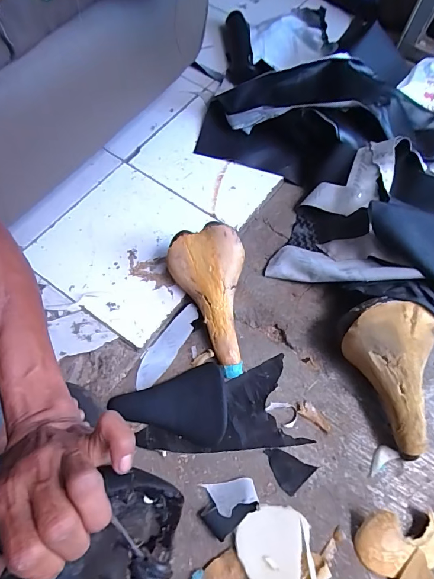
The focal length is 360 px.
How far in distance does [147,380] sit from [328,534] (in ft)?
1.134

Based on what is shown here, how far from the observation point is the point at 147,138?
80.6 cm

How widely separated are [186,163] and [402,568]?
78.7 centimetres

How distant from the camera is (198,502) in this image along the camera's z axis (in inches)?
20.48

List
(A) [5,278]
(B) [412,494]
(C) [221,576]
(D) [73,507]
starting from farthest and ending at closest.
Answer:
(B) [412,494]
(C) [221,576]
(A) [5,278]
(D) [73,507]

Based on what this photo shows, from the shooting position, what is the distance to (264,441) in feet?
1.841

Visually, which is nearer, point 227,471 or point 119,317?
point 227,471

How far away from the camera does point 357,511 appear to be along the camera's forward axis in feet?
1.720

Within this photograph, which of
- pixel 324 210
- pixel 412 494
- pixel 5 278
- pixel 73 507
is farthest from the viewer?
pixel 324 210

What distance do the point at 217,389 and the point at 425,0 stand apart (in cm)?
110.5

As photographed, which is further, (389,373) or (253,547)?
(389,373)

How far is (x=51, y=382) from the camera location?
321mm

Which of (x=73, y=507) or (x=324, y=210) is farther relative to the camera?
(x=324, y=210)

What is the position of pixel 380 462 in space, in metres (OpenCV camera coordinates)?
(0.250, 0.264, 0.554)

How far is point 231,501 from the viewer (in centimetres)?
50.5

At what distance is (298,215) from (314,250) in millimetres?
83

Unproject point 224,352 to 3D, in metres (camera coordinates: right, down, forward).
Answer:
(0.013, 0.103, 0.592)

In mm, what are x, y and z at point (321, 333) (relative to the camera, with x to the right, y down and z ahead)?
(185, 78, 642)

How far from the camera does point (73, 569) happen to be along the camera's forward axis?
0.841ft

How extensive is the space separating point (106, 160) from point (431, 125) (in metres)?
0.730

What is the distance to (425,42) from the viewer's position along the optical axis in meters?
1.020

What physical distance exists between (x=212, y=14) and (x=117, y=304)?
927 mm

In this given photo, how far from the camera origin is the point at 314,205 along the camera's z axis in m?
0.738
